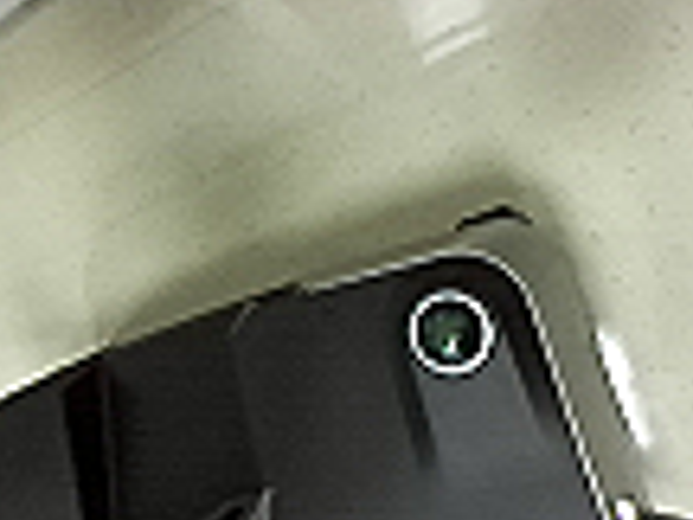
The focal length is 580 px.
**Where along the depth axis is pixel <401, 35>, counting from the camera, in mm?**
682 millimeters

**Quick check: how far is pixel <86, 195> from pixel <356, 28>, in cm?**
46.3 centimeters

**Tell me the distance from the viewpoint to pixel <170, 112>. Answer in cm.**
80.3 centimeters

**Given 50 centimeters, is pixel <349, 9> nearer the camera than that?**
No

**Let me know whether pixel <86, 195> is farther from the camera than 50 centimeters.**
Yes

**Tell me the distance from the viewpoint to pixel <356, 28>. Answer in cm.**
70.3 centimeters

